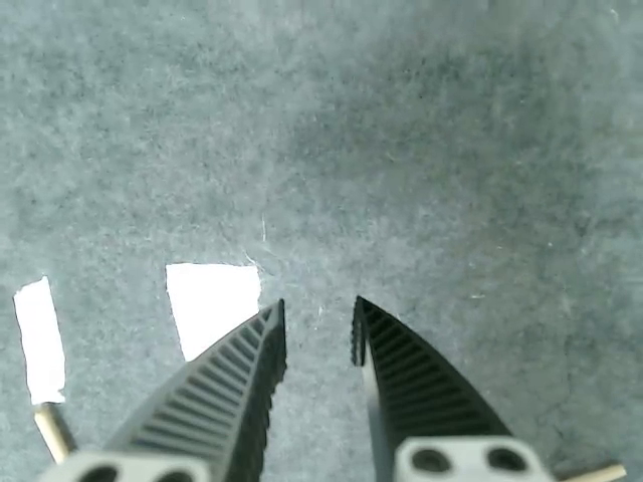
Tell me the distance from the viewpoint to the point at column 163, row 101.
approx. 16.3 cm
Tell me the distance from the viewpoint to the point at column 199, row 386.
approx. 9.4 cm
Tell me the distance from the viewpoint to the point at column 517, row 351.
approx. 18.7 cm
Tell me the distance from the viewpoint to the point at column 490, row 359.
approx. 18.8 cm
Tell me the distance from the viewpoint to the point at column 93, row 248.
approx. 17.7 cm
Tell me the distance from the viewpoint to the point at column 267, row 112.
approx. 16.4 cm
